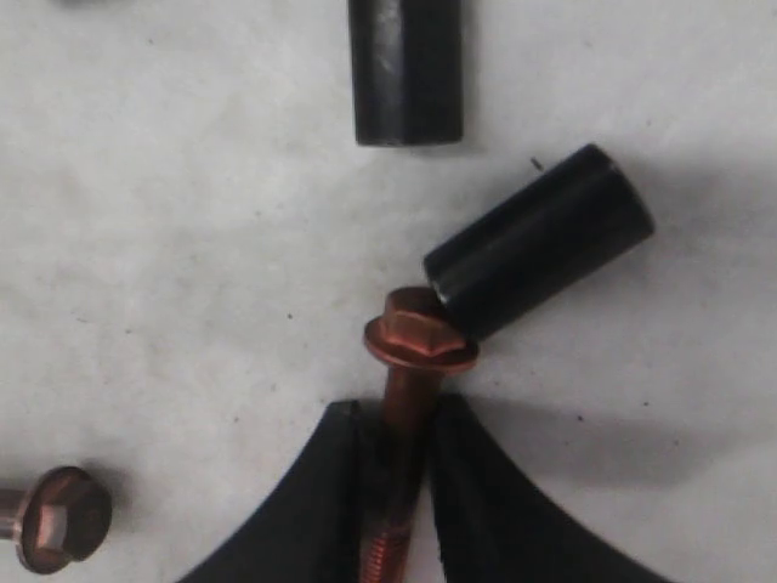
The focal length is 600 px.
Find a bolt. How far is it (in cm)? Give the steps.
Location: (57, 521)
Endpoints: (40, 479), (72, 560)
Size in pixels = sqrt((72 - 40)**2 + (560 - 479)**2) = 87 px
Actual size ~ 1.6 cm
Depth = focal length * actual size / size in pixels = 600 * 1.6 / 87 = 11.0 cm
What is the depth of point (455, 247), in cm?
9.4
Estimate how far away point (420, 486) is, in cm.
11.1
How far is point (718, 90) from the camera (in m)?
0.10
